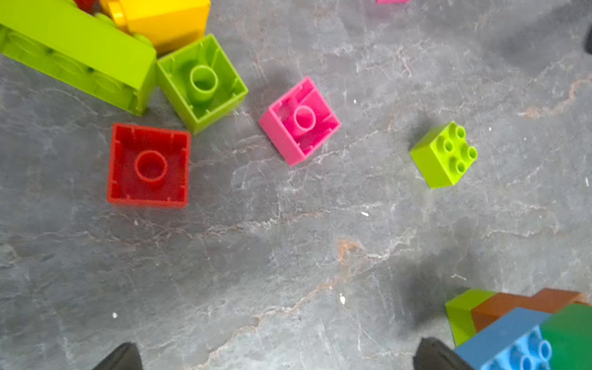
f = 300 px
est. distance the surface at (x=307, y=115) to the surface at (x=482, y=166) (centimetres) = 17.2
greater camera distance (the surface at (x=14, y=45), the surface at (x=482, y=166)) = surface at (x=482, y=166)
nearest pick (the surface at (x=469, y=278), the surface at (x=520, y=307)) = surface at (x=520, y=307)
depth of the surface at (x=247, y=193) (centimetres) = 16.7
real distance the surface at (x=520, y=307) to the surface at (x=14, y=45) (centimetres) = 29.6
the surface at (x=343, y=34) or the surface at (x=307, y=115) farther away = surface at (x=343, y=34)
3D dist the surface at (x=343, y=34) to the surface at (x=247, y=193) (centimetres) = 12.8
